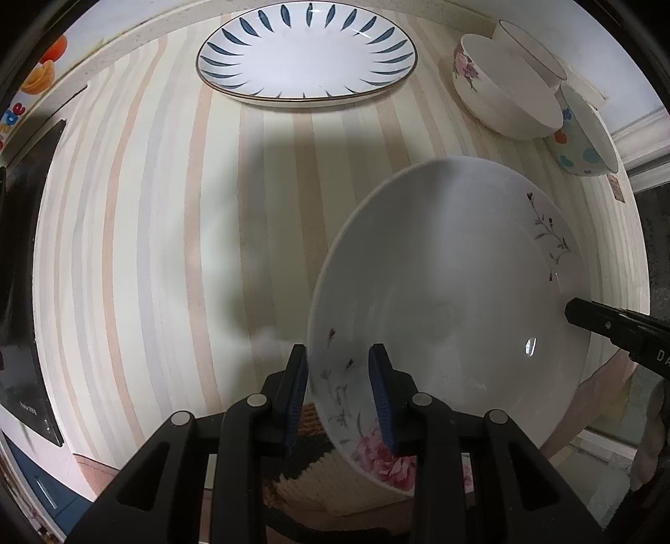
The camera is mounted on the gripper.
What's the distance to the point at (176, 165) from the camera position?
Estimated at 14.3 cm.
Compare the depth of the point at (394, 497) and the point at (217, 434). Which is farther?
The point at (394, 497), I'd say.
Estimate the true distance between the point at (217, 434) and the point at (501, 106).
roughly 25.2 cm
